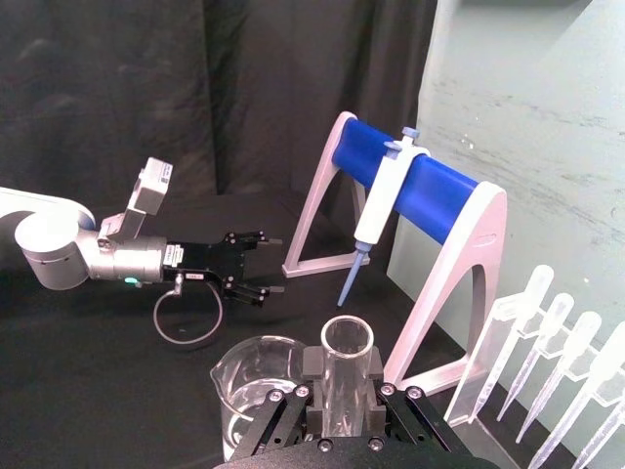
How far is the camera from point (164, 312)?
553mm

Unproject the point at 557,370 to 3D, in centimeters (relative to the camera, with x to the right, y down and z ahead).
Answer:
(20.1, 11.1, 31.2)

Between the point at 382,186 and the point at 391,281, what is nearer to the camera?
the point at 382,186

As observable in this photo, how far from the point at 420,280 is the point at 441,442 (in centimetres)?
98.5

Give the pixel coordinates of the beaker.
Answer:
(256, 375)

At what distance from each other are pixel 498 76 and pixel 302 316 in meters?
0.60

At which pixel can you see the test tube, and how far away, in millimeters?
[347, 375], 134 millimeters

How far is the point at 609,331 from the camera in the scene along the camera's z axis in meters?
0.63

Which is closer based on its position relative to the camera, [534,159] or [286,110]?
[534,159]

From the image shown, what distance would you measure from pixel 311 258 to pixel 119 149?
1.479 feet

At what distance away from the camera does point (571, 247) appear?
668mm

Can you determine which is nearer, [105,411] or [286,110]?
[105,411]

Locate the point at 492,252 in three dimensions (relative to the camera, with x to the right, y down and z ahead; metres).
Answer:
(0.180, 0.017, 0.382)

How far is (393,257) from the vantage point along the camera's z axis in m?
1.16

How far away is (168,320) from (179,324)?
0.060 ft

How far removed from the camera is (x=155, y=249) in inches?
18.02

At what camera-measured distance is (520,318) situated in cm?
33.2

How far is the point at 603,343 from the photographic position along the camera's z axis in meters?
0.63

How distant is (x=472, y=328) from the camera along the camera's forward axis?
467 mm
